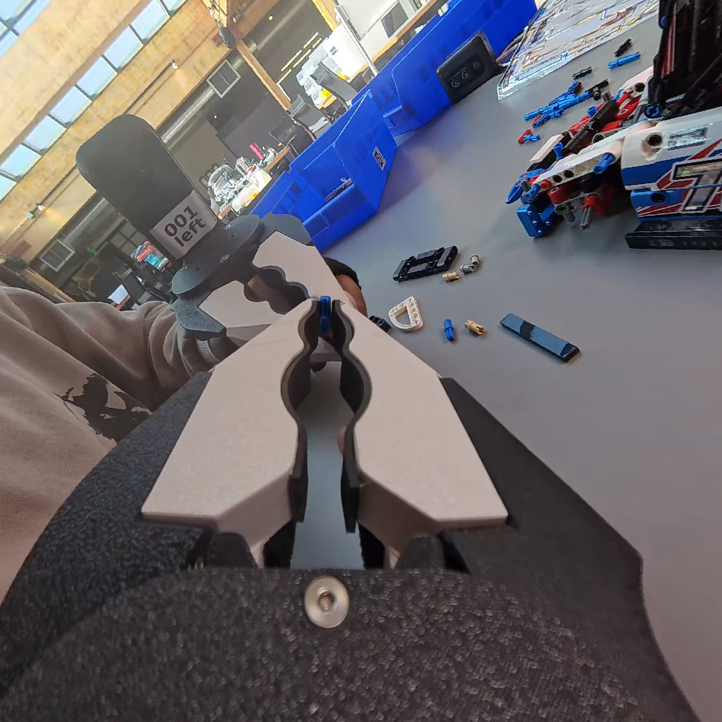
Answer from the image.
1. What's the depth of the spot at [278, 188] in this frame?
67.3 centimetres.
2. Need depth of the spot at [525, 507] from the camera.
7.0 centimetres.
3. What's the distance from my viewpoint to the spot at [653, 112]?
17.6 centimetres.
4. Nearer to camera: the spot at [197, 387], or the spot at [650, 95]?
The spot at [197, 387].
